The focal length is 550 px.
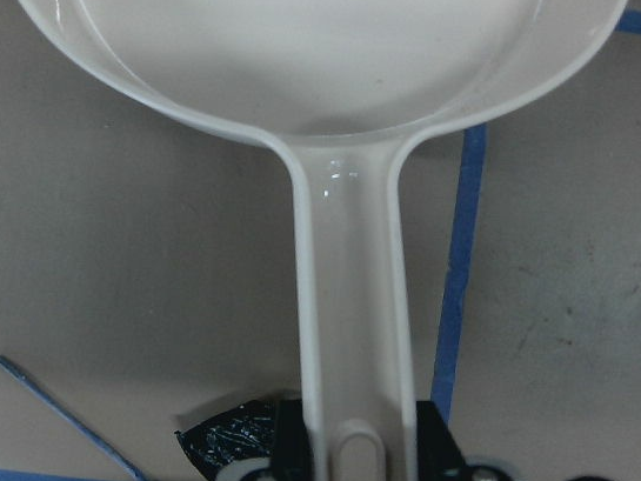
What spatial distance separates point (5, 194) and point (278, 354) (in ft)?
0.458

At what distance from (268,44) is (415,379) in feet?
0.517

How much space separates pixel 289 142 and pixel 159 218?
10.7 centimetres

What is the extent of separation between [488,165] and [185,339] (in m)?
0.156

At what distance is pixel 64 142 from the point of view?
0.238 m

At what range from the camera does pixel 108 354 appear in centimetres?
24.3

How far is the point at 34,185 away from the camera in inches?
9.40

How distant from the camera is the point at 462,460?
124 millimetres

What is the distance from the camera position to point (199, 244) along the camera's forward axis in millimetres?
242

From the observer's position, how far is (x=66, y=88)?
237 mm

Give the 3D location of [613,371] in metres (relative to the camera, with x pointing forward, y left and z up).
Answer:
(0.249, -0.133, -0.060)

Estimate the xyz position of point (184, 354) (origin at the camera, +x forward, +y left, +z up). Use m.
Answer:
(0.244, 0.061, -0.051)

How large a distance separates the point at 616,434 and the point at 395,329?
0.172 meters

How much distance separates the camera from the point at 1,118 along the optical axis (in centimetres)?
23.7

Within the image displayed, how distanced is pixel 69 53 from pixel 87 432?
165mm

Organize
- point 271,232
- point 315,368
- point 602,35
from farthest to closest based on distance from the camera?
point 271,232, point 602,35, point 315,368

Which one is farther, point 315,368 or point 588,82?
point 588,82

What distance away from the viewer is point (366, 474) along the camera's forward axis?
24.4 cm

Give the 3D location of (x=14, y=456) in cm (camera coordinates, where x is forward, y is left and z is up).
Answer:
(24.4, 13.8, -9.8)

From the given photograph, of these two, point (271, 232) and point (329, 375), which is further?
point (271, 232)

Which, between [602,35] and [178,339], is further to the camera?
[178,339]

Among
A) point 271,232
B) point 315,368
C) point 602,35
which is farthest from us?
point 271,232

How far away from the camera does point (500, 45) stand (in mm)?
211
